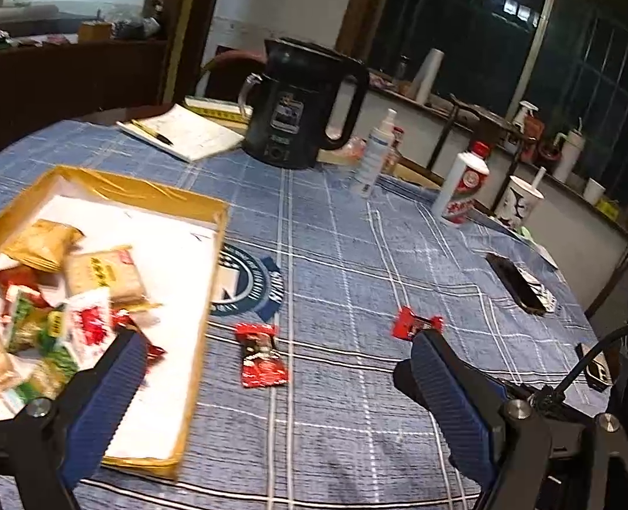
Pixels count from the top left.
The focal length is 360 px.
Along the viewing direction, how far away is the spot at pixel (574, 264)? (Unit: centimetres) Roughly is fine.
I'd say 151 cm.

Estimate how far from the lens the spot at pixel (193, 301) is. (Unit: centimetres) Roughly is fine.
Around 33 cm.

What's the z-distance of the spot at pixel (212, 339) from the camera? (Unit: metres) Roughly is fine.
Somewhere near 0.30 m.

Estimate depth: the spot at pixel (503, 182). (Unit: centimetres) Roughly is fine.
The spot at pixel (503, 182) sits about 153 cm away.

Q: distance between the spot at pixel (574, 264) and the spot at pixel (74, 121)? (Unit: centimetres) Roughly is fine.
Roughly 209 cm in a straight line.

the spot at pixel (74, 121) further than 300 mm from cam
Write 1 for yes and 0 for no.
1

